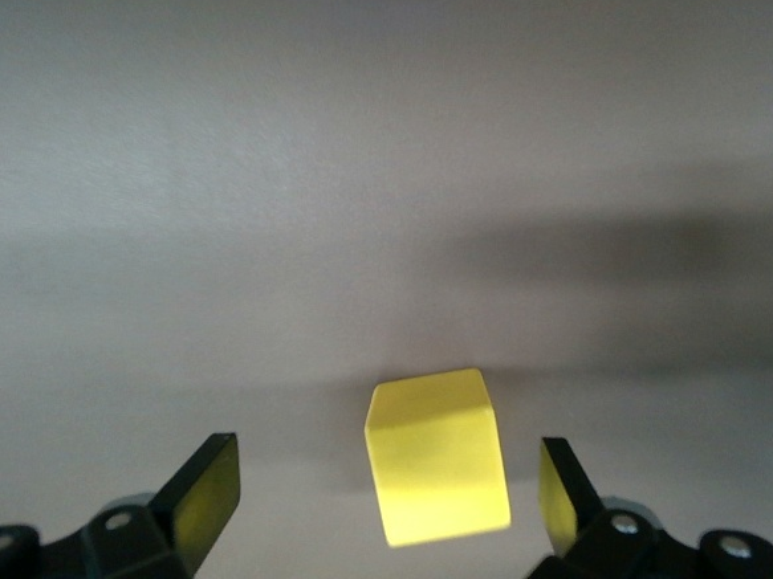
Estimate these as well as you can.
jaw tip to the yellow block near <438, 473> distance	1.5 inches
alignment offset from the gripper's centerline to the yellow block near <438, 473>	right by 0.6 inches and down by 0.9 inches
